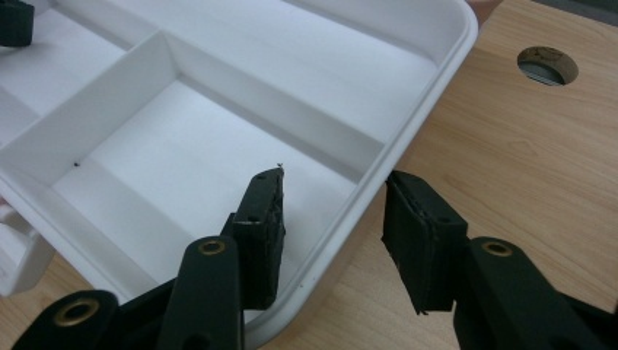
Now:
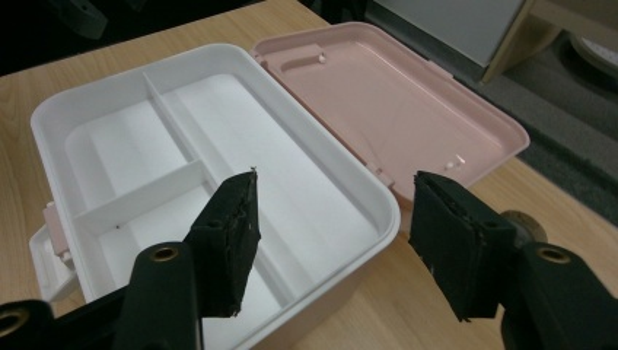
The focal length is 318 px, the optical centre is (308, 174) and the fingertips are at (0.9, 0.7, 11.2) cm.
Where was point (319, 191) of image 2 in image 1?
[341, 42]
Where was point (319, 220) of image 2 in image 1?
[356, 73]
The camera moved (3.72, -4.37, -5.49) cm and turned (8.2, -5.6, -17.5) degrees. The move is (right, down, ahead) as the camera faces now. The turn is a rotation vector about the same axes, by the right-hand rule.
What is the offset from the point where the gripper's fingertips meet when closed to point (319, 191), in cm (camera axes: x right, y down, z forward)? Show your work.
Same point in image 1: (341, 42)
Lens distortion: small
Corrected for the turn = (341, 42) rotated by (-8.2, 5.6, 17.5) degrees = (401, 110)
Shift in x = 401 - 319 = 82 px
Pixels from centre = 401 - 308 = 93 px
Depth = (focal length * move right - pixels from centre * move ahead) / shift = (318 * 3.72 - 93 * (-5.49)) / 82 = (1182.96 - (-510.57)) / 82 = 1693.53 / 82 = 20.7 cm
Right of the camera = (x - centre x) * depth / focal length = (319 - 308) * 20.7 / 318 = 0.7 cm
Down from the camera = (y - centre y) * depth / focal length = (191 - 174) * 20.7 / 318 = 1.1 cm
From the fingertips = (right, down, depth) - fingertips = (0.7, 1.1, 20.7) - (0.9, 0.7, 11.2) = (-0.2, 0.4, 9.5) cm
If I closed now, would that point be between the fingertips? no
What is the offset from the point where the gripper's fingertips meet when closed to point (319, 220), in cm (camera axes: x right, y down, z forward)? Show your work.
Same point in image 1: (356, 73)
Lens distortion: small
Corrected for the turn = (356, 73) rotated by (-8.2, 5.6, 17.5) degrees = (407, 142)
Shift in x = 407 - 319 = 88 px
Pixels from centre = 407 - 308 = 99 px
Depth = (focal length * move right - pixels from centre * move ahead) / shift = (318 * 3.72 - 99 * (-5.49)) / 88 = (1182.96 - (-543.51)) / 88 = 1726.47 / 88 = 19.6 cm
Right of the camera = (x - centre x) * depth / focal length = (319 - 308) * 19.6 / 318 = 0.7 cm
Down from the camera = (y - centre y) * depth / focal length = (220 - 174) * 19.6 / 318 = 2.8 cm
From the fingertips = (right, down, depth) - fingertips = (0.7, 2.8, 19.6) - (0.9, 0.7, 11.2) = (-0.2, 2.1, 8.4) cm
If I closed now, would that point be between the fingertips? no
